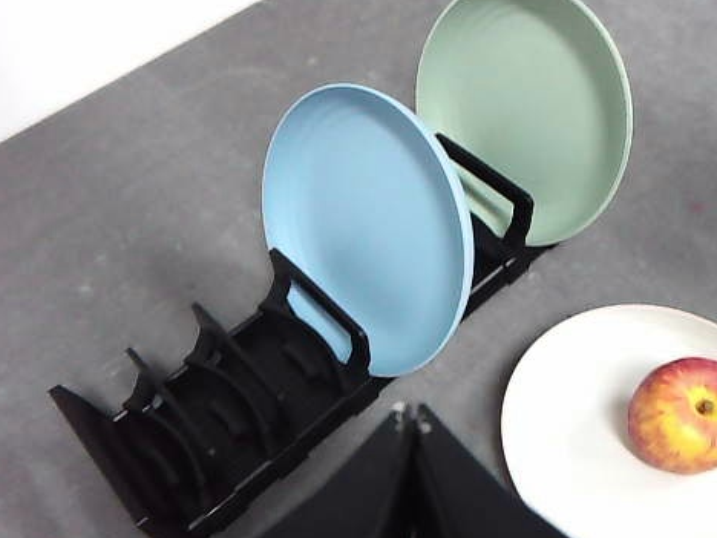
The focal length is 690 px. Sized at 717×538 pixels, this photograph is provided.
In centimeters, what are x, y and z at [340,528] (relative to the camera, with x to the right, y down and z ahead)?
(-0.2, 3.2, 8.6)

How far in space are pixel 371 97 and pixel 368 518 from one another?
0.382m

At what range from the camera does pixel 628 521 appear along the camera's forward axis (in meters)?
0.437

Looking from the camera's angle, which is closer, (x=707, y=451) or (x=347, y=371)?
(x=707, y=451)

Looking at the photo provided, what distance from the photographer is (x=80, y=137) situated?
0.729 metres

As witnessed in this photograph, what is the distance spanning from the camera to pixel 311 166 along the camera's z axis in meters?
0.515

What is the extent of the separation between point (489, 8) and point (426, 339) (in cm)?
25.4

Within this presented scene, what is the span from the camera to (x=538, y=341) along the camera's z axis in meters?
0.502

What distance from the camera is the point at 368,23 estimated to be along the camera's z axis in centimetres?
78.5

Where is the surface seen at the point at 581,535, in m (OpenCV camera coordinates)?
(0.143, 0.172, 0.436)

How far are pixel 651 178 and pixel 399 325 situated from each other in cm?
28.9

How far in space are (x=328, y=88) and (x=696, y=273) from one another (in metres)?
0.327

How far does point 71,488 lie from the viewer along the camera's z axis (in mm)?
504

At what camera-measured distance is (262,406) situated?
1.637 ft

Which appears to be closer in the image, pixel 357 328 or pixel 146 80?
pixel 357 328

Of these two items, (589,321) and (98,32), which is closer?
(589,321)

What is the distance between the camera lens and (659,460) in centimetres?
42.7

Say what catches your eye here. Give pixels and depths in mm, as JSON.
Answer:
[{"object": "black plate rack", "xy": [218, 442], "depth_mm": 492}, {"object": "cream yellow plate", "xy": [584, 426], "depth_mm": 480}, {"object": "pale green plate", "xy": [530, 103], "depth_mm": 530}, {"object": "blue plate", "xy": [362, 226], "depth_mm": 501}]
